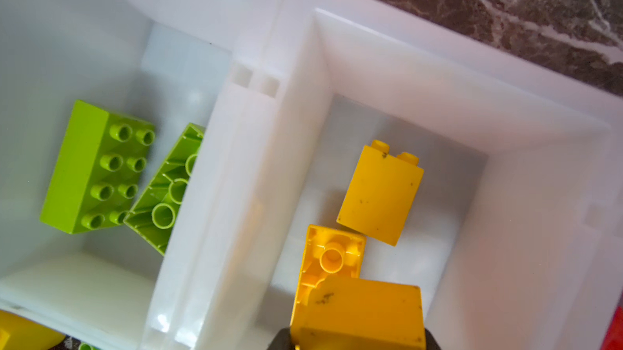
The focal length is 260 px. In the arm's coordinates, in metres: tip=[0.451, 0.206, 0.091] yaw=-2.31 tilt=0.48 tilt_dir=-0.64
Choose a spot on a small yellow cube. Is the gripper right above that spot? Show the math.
Small yellow cube: at (362, 345)
Spot straight below the gripper: (347, 343)
Gap right in the image: about 0.005 m
Gap up in the image: about 0.009 m
Image right, in the arm's axes = (cos(yaw), sin(yaw)) = (cos(-2.31), sin(-2.31)) = (-0.674, -0.739)
Image up, in the arm's axes = (-sin(yaw), cos(yaw)) = (0.739, -0.674)
Move = gap right * image right + gap up * image up = 0.005 * (-0.674, -0.739) + 0.009 * (0.739, -0.674) = (0.003, -0.010) m
Target = tip + move = (0.451, 0.206) + (0.003, -0.010) = (0.454, 0.196) m
Length of the move = sqrt(0.003^2 + (-0.010)^2) = 0.010 m
Lined up (within 0.02 m)? 0.010 < 0.02, so yes
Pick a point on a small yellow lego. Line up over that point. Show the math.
Small yellow lego: at (386, 180)
Spot straight below the gripper: (347, 343)
Gap right in the image: about 0.017 m
Gap up in the image: about 0.056 m
Image right, in the arm's axes = (cos(yaw), sin(yaw)) = (cos(-2.31), sin(-2.31)) = (-0.674, -0.739)
Image up, in the arm's axes = (-sin(yaw), cos(yaw)) = (0.739, -0.674)
Move = gap right * image right + gap up * image up = 0.017 * (-0.674, -0.739) + 0.056 * (0.739, -0.674) = (0.030, -0.050) m
Target = tip + move = (0.451, 0.206) + (0.030, -0.050) = (0.481, 0.156) m
Length of the move = sqrt(0.030^2 + (-0.050)^2) = 0.058 m
Lined up to begin with (within 0.02 m)? 0.058 >= 0.02, so no
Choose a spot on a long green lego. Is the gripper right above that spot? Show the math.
Long green lego: at (101, 164)
Spot straight below the gripper: (347, 343)
Gap right in the image: about -0.131 m
Gap up in the image: about 0.065 m
Image right, in the arm's axes = (cos(yaw), sin(yaw)) = (cos(-2.31), sin(-2.31)) = (-0.674, -0.739)
Image up, in the arm's axes = (-sin(yaw), cos(yaw)) = (0.739, -0.674)
Move = gap right * image right + gap up * image up = -0.131 * (-0.674, -0.739) + 0.065 * (0.739, -0.674) = (0.136, 0.053) m
Target = tip + move = (0.451, 0.206) + (0.136, 0.053) = (0.587, 0.259) m
Length of the move = sqrt(0.136^2 + 0.053^2) = 0.146 m
Lined up (within 0.02 m)? 0.146 >= 0.02, so no
